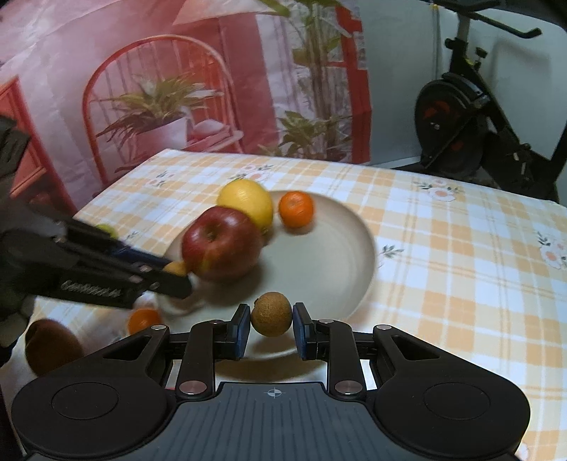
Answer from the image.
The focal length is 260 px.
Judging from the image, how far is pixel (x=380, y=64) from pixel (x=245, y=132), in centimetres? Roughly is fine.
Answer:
The segment joining pixel (x=380, y=64) and pixel (x=245, y=132) has a length of 85 cm.
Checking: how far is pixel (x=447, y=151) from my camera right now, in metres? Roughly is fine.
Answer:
Measured from the camera, pixel (x=447, y=151) is 0.98 m away.
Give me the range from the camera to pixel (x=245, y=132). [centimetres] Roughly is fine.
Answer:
The z-distance from the camera to pixel (x=245, y=132) is 73 cm.
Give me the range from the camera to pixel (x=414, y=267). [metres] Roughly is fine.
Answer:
From the viewpoint of this photo, pixel (x=414, y=267) is 0.21 m away.
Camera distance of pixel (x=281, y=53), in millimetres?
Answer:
The estimated depth of pixel (x=281, y=53) from the camera is 612 mm.
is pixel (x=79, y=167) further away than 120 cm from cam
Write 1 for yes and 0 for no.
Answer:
0
